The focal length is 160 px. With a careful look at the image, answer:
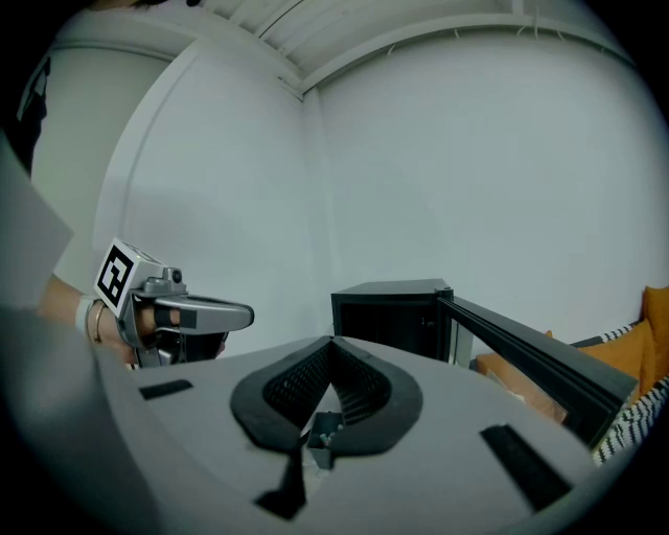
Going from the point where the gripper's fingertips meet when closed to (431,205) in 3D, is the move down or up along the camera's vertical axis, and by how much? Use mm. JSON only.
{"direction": "up", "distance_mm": 316}

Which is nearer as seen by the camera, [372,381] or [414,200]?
[372,381]

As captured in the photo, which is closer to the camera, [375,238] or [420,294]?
[420,294]

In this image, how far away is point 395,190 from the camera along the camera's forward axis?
0.74 m

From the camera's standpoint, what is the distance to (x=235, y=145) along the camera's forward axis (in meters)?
0.61

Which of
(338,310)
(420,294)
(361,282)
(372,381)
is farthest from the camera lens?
(361,282)

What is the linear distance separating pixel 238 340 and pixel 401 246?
863 mm

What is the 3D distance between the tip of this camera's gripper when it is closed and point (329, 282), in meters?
0.81

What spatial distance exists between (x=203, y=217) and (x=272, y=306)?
19.67 inches

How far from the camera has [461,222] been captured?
0.58m

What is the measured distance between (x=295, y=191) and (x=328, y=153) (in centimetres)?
37.5

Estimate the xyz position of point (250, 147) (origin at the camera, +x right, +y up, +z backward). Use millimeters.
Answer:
(-446, 608, -680)

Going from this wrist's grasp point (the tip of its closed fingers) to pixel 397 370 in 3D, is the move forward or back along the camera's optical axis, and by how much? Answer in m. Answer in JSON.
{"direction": "back", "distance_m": 0.045}

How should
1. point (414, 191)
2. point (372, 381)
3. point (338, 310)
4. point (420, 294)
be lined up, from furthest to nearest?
point (414, 191) → point (338, 310) → point (420, 294) → point (372, 381)

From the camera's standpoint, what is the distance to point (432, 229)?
2.150ft

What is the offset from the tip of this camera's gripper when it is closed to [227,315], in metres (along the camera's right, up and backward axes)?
(-0.108, -0.006, -0.040)

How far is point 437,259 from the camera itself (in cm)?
64.7

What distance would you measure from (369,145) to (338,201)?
39.0cm

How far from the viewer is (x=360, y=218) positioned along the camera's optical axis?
85.6cm

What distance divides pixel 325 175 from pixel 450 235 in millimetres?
798

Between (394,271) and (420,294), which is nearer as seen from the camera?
(420,294)

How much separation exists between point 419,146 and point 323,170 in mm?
586

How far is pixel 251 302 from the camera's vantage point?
0.65m

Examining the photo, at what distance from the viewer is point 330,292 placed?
90.9cm

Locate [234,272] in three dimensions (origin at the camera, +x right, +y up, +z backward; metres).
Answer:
(-0.417, -0.047, -0.600)

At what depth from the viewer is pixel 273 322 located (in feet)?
2.36

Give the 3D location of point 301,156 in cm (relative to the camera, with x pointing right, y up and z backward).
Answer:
(-23.0, 75.4, -99.9)
